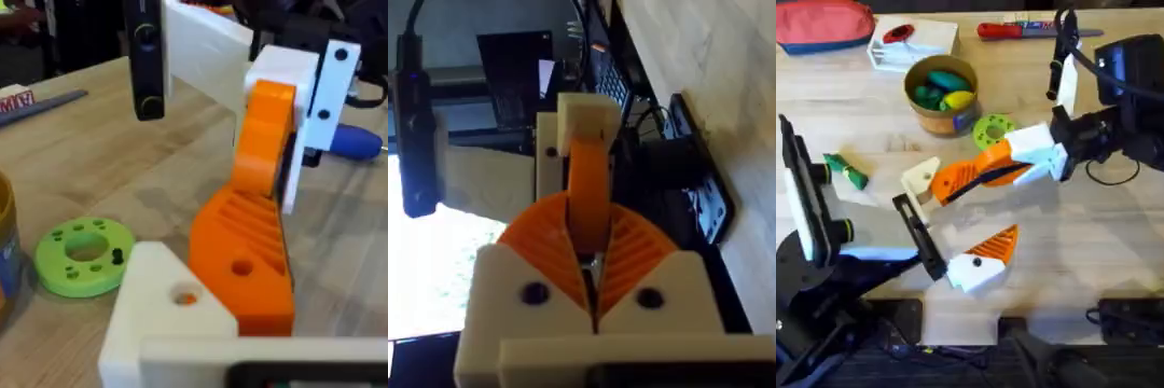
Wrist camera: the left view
Between the holder located at (53, 254) and pixel (213, 121), how much farther out is the latter (cm)? Write numbers in words.
twenty-eight centimetres
For this image, is pixel (92, 252) less than 70 centimetres away from the camera?
yes
Does pixel (174, 361) lie beyond 4 centimetres of the camera?
yes
Between pixel (384, 186) and pixel (122, 362), which is further from where the shot was taken?
pixel (384, 186)
camera to pixel (143, 50) distance pls
[cm] Write numbers in words.
thirty-three centimetres
What depth would a depth sensor at the camera report for pixel (16, 75) (cm)? Write numbers in words.
two hundred eighty-five centimetres
Pixel (143, 50) to the holder located at (53, 254), how far (cm)? Write numbers in words.
nineteen centimetres
